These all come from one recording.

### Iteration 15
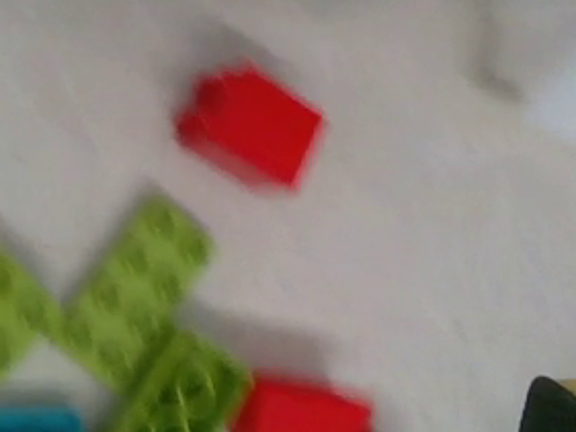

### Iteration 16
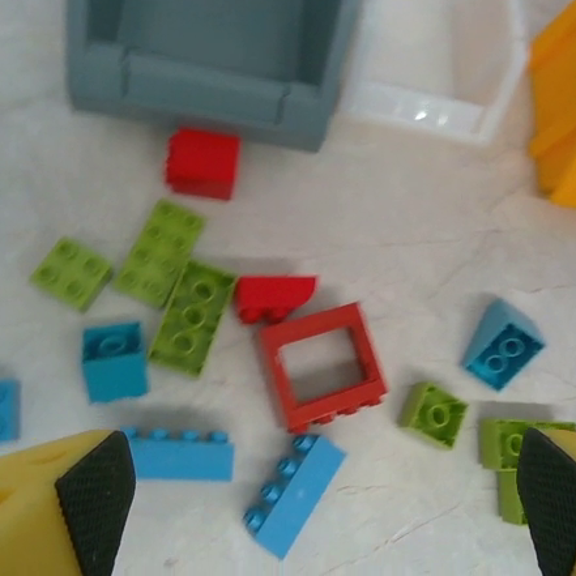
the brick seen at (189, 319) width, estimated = 3.0 cm
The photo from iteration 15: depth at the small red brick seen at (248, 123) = 28.1 cm
